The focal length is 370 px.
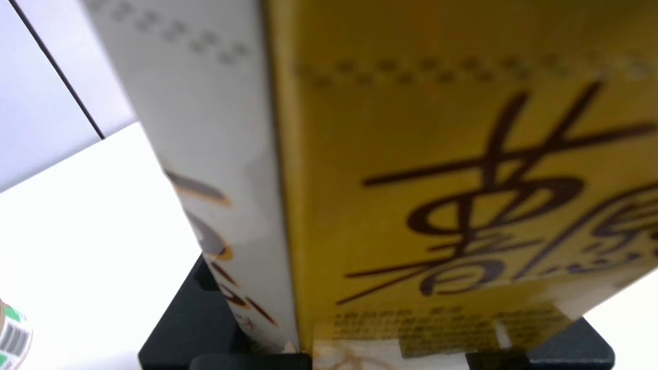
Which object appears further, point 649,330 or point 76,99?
point 76,99

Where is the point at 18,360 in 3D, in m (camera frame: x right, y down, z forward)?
(-0.217, 0.122, 0.244)

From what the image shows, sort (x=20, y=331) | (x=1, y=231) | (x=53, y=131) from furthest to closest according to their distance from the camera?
(x=53, y=131) → (x=1, y=231) → (x=20, y=331)

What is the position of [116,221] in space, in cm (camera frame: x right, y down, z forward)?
(-19.4, 3.3, 32.6)

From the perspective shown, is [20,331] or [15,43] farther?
[15,43]

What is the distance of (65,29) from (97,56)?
0.111 ft

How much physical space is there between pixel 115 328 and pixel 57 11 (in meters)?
0.27

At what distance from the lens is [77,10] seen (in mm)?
310

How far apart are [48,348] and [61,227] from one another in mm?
109

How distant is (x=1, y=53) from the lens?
11.32 inches

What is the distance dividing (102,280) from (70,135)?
6.57 inches

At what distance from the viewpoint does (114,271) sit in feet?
0.97

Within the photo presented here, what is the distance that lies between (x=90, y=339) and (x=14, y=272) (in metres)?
0.10

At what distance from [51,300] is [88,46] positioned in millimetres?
227

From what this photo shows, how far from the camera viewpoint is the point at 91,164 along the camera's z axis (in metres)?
0.37

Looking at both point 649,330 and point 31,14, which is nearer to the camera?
point 649,330

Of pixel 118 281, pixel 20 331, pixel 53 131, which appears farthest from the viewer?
pixel 53 131

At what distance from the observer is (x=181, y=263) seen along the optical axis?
0.30 meters

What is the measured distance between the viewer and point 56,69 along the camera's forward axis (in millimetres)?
322

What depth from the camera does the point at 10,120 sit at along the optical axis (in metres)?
0.32

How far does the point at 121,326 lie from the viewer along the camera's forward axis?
0.876 feet

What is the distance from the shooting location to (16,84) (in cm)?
30.6

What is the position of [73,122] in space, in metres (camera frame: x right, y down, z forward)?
(-0.257, -0.063, 0.357)
